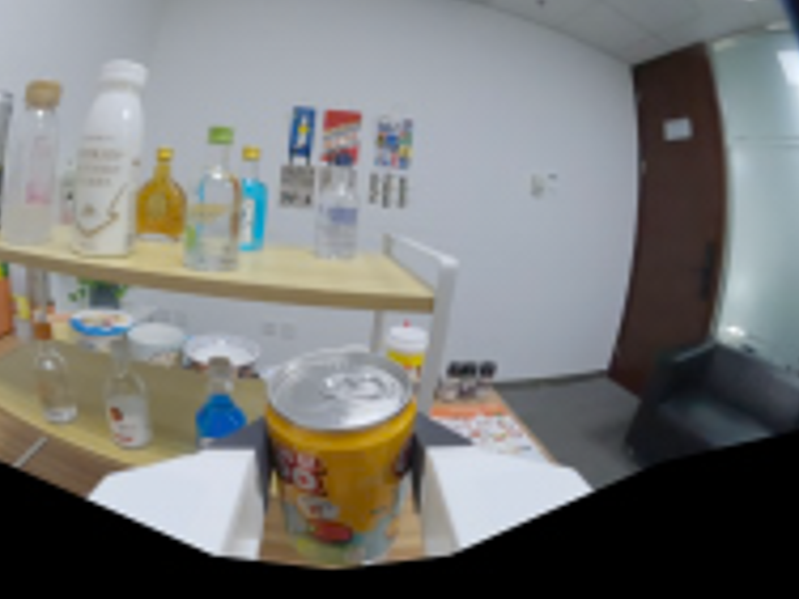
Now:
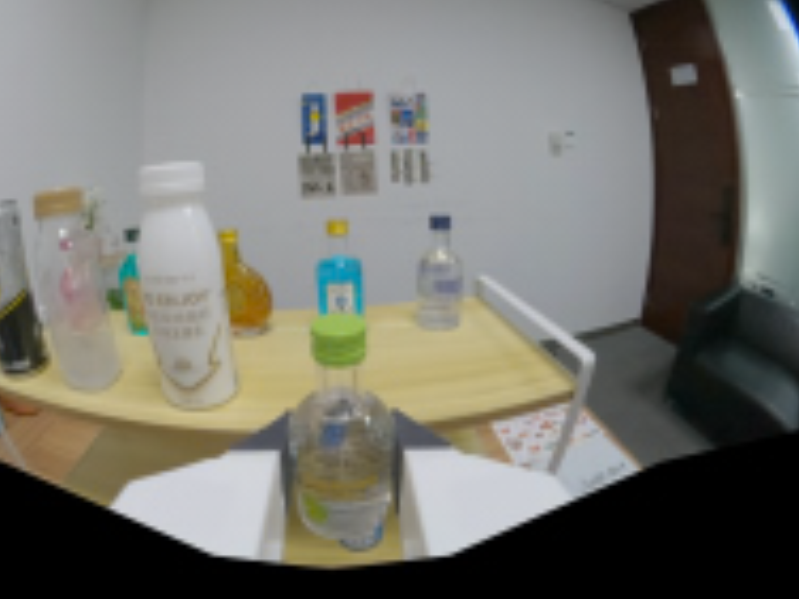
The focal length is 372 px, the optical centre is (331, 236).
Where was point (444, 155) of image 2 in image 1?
[423, 182]
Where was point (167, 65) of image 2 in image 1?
[173, 61]
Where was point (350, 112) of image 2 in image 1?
[338, 130]
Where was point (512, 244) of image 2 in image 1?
[481, 279]
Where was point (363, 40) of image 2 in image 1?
[361, 63]
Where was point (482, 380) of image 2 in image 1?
[342, 279]
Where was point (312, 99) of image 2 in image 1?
[303, 113]
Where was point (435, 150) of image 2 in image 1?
[415, 177]
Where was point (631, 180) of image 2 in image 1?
[611, 231]
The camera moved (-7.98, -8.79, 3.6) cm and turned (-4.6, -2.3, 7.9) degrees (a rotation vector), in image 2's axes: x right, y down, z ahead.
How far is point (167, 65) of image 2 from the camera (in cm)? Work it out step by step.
In image 1: (173, 61)
Lens distortion: too large to triangulate
Estimated depth ~ 187.4 cm
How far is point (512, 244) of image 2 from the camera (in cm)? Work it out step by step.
In image 1: (481, 279)
Lens distortion: too large to triangulate
Estimated depth ~ 206.4 cm
